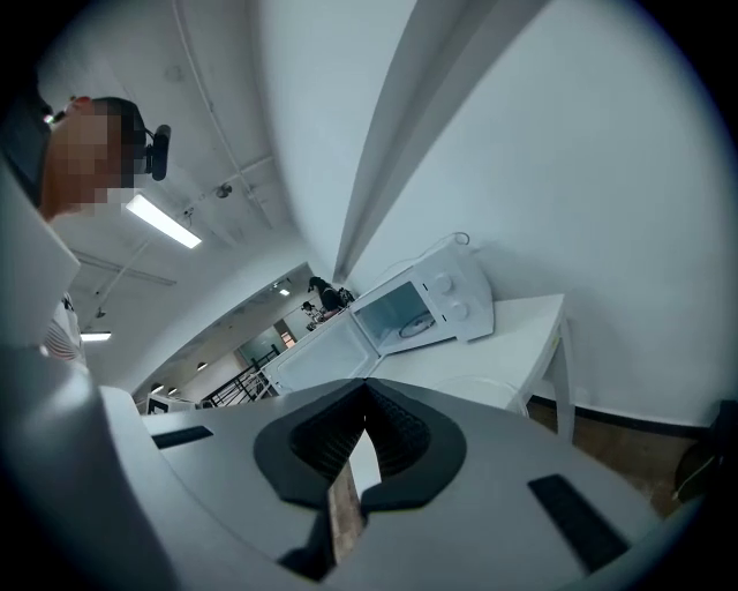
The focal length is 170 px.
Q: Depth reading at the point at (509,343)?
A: Looks like 31.6 cm.
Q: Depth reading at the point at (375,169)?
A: Looks like 71.9 cm.
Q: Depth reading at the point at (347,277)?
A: Looks like 273.1 cm.
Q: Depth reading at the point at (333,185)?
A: Looks like 91.4 cm.
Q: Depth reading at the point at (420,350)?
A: Looks like 55.8 cm.
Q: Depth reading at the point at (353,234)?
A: Looks like 148.0 cm.
